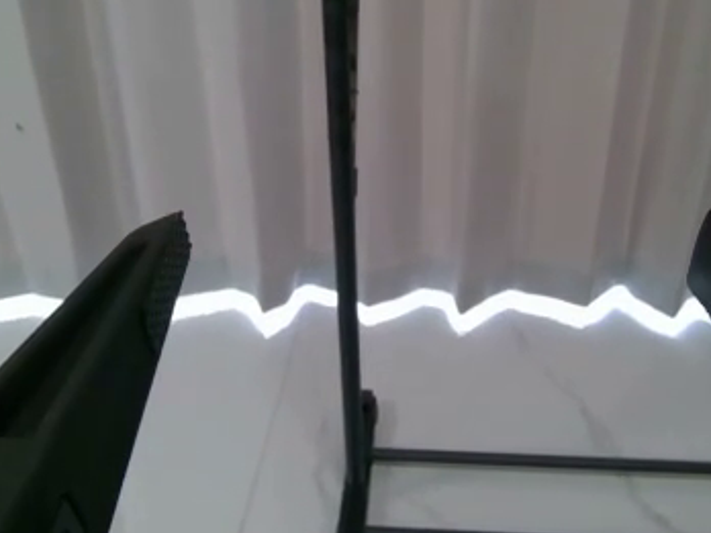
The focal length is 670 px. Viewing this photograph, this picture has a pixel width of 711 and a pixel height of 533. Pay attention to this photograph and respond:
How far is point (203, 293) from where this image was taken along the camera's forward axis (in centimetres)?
137.5

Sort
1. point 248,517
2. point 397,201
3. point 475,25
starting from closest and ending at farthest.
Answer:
1. point 248,517
2. point 475,25
3. point 397,201

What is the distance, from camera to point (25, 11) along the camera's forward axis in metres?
1.13

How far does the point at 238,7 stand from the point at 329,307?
22.84 inches

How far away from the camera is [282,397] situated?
3.744 feet

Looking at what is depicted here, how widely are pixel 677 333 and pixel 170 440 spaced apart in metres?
0.94

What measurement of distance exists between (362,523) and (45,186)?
871mm

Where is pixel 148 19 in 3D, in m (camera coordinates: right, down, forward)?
(-0.353, -0.424, 1.147)

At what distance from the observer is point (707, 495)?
3.124 ft

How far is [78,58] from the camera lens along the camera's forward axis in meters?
1.19

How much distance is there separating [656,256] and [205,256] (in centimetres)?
89.2

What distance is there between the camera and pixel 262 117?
1.21 meters

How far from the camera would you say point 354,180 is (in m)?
0.69

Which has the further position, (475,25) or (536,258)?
(536,258)

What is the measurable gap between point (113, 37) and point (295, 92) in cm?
32.7

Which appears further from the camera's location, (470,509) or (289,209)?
(289,209)

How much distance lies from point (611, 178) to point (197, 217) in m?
0.79

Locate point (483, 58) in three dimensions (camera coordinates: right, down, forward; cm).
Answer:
(22.2, -35.8, 112.7)

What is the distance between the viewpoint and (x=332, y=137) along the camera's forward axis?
666 mm

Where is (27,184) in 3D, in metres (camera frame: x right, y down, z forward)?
(-0.622, -0.156, 1.295)

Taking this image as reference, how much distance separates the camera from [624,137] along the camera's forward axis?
1.17m

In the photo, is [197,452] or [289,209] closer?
[197,452]

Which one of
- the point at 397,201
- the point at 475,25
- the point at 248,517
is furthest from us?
the point at 397,201
